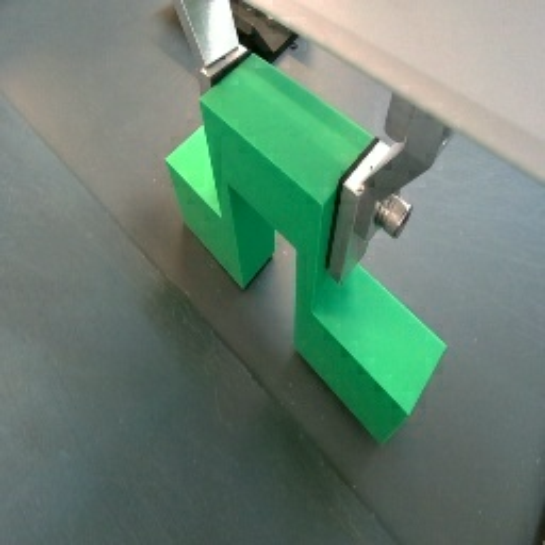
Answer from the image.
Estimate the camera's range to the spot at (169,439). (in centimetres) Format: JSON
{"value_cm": 17.5}
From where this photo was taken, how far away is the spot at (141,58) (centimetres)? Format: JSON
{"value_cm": 30.1}
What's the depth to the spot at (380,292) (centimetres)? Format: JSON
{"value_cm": 15.5}
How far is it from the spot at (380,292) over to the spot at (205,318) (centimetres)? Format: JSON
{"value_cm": 10.6}
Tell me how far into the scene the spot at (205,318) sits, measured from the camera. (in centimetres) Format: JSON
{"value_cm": 20.7}
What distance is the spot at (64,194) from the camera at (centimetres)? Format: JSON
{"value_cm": 22.8}
